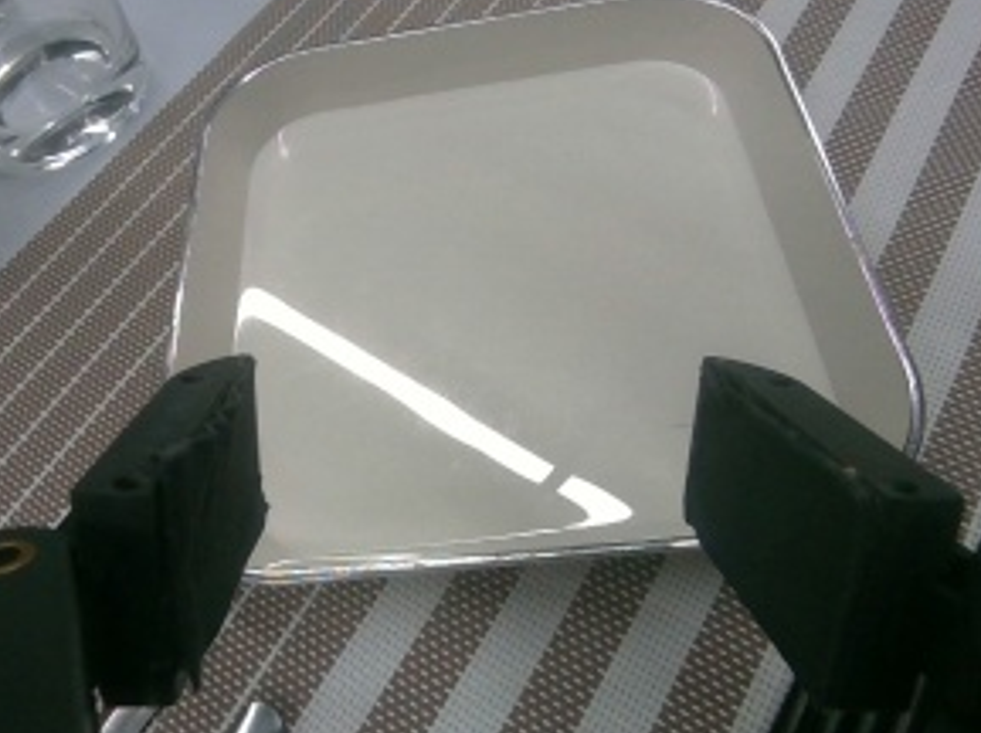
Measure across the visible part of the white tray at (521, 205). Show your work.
Physical span ≈ 16.3 cm
Edges: (175, 350), (852, 239)
Span in pixels = √((852 - 175)² + (350 - 239)²) = 686 px
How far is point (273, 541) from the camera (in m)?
0.163
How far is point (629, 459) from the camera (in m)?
0.158
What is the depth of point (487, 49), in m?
0.219
